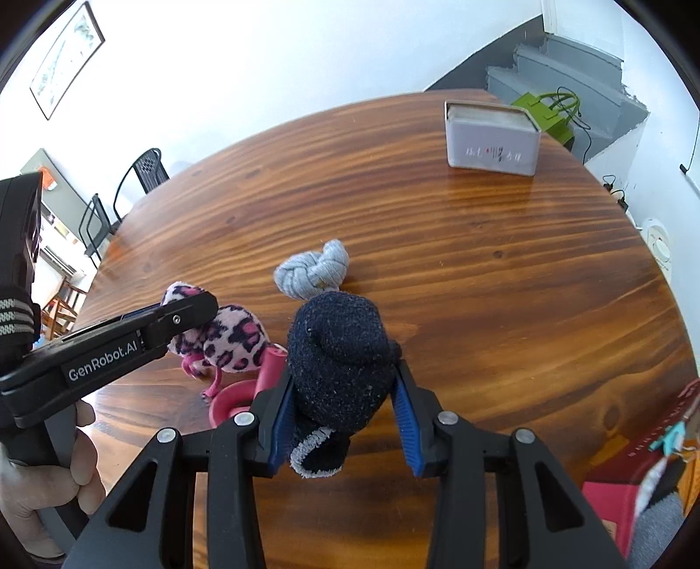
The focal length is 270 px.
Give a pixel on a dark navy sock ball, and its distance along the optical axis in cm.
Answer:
[341, 346], 9.3 cm

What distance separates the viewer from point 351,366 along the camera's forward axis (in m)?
0.09

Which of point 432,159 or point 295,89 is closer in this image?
point 432,159

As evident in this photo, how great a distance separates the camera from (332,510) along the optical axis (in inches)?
5.10

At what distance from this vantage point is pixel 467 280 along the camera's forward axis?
0.19 meters

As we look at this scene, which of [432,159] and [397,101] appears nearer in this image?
[432,159]

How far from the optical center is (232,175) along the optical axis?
40.5cm

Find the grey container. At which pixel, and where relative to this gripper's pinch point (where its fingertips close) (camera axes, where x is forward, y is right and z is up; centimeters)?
(489, 139), offset (8.5, 15.1, 20.2)

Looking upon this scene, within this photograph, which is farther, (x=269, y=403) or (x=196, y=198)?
(x=196, y=198)

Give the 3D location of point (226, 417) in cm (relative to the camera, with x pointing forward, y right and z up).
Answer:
(16.3, -8.3, -8.4)

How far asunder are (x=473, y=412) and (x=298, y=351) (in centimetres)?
11.7

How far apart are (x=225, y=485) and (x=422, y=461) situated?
5.1 centimetres

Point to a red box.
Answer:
(621, 495)

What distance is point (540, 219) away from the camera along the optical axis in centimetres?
19.6

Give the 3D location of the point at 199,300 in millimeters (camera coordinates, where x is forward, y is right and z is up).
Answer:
(147, -88, -1)

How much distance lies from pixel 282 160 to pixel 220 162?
201 millimetres

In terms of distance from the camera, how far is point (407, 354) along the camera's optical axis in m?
0.17

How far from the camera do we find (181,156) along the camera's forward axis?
1626 mm

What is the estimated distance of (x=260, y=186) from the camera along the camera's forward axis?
0.35 meters

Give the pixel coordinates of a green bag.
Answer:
[547,109]

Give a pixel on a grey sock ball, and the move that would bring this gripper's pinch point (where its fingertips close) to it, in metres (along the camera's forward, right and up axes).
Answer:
(313, 274), offset (0.057, -0.023, 0.054)

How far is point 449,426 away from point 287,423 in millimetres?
53
